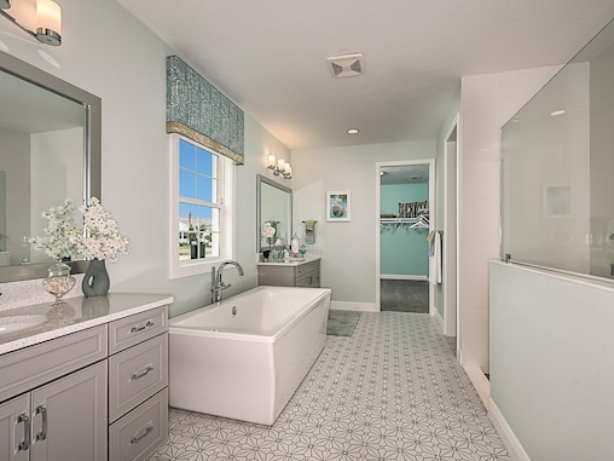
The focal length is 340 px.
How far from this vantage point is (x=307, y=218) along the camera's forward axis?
536 cm

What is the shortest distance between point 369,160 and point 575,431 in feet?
14.2

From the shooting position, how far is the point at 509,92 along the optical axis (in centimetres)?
294

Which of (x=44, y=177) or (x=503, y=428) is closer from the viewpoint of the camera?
(x=44, y=177)

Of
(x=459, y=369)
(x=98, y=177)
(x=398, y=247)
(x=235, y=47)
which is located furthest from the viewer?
(x=398, y=247)

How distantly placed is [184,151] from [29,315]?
1.75 meters

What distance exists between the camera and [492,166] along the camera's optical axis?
9.76 feet

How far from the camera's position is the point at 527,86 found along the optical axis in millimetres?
2907

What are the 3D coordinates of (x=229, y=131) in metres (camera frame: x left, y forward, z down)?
(0.77, 3.31, -0.98)

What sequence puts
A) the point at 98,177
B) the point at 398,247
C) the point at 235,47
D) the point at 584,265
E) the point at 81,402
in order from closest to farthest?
the point at 81,402 < the point at 584,265 < the point at 98,177 < the point at 235,47 < the point at 398,247

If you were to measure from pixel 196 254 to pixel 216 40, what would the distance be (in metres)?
1.70

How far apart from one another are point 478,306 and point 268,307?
199 centimetres

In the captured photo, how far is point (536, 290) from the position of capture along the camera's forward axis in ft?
5.20

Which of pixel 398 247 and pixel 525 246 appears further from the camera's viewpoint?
pixel 398 247

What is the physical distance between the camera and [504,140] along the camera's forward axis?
251 centimetres

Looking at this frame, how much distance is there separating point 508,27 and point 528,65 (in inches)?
30.7

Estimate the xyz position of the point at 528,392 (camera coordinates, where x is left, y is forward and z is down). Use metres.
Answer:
(-1.08, 1.64, 0.79)

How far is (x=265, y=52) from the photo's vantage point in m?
2.54

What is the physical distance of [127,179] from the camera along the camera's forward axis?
210 centimetres

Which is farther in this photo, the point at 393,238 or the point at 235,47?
the point at 393,238

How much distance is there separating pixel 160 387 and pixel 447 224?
3.44 meters

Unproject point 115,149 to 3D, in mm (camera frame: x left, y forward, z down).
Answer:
(1151, 2010, -487)

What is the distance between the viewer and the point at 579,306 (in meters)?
1.24
